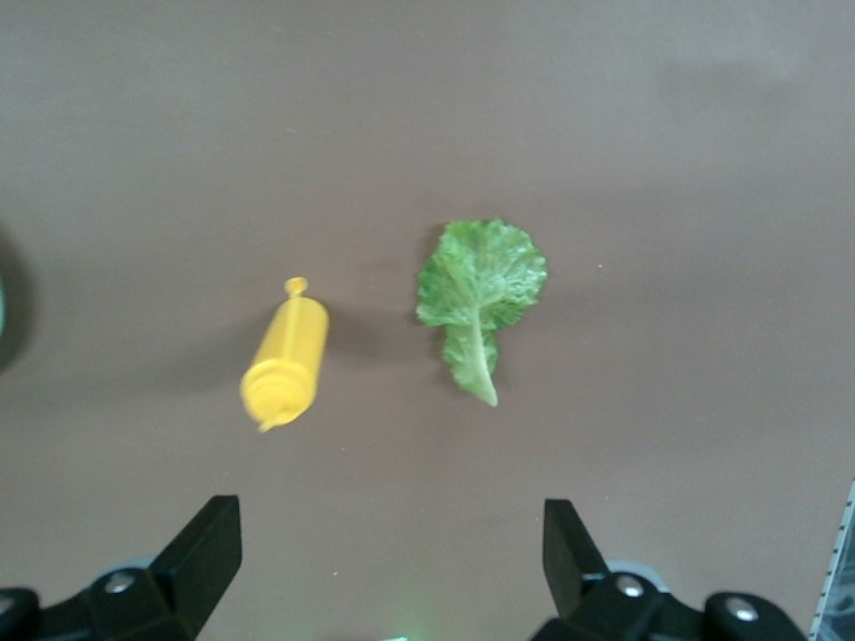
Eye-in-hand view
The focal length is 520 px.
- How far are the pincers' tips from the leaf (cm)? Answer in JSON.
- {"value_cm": 32.1}
